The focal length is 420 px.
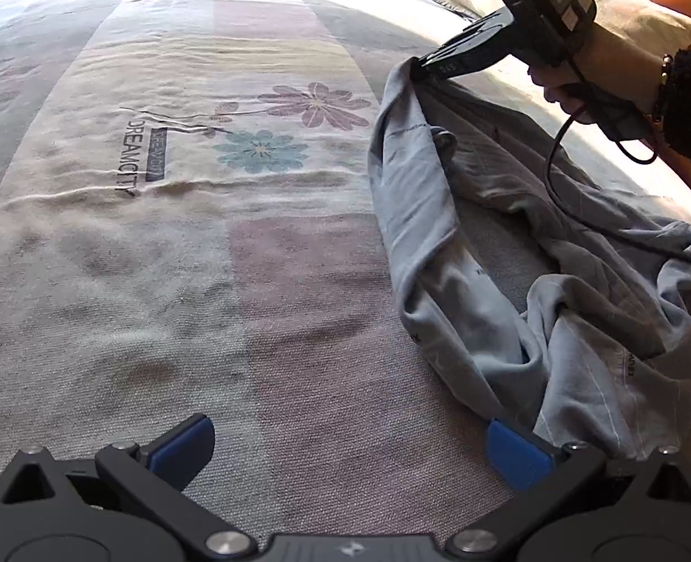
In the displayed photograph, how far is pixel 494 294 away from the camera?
213 mm

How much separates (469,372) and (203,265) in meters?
0.15

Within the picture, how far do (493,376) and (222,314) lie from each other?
0.455ft

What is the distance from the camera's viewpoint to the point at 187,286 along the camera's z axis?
0.701ft

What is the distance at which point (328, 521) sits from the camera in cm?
15.7

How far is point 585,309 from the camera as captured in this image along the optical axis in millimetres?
234

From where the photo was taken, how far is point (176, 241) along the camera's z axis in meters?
0.23

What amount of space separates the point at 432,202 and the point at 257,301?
11.9 centimetres

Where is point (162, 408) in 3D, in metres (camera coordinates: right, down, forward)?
(-0.083, 0.056, 0.171)

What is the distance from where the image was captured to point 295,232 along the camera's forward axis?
0.26m

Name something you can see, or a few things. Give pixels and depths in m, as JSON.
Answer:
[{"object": "grey garment", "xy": [514, 278], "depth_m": 0.284}]

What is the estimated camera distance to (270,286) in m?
0.23

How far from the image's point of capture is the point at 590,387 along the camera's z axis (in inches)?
7.06

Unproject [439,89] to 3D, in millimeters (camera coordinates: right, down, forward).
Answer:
(89, -186, 370)

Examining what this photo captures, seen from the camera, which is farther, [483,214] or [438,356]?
[483,214]

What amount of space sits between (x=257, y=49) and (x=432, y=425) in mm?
462

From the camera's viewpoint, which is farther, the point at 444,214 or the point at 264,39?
the point at 264,39

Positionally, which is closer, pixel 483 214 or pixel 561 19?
pixel 561 19
